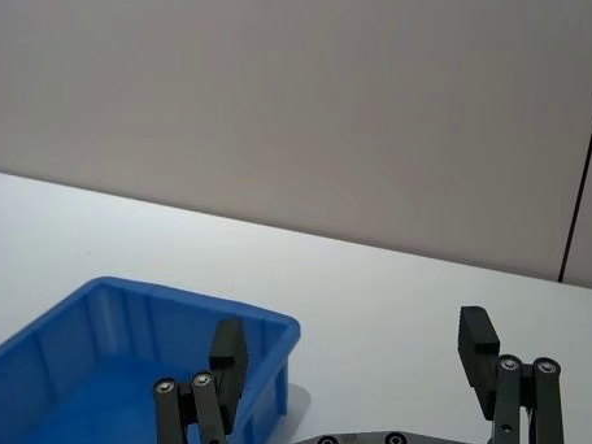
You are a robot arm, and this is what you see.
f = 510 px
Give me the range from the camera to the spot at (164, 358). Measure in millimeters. 415mm
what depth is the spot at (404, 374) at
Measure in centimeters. 41.0cm
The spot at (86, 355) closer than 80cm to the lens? yes
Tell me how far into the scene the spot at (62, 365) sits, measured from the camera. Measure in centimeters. 38.4cm
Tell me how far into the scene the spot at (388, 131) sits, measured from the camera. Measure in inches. 21.3in
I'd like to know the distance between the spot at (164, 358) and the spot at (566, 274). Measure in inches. 16.5in
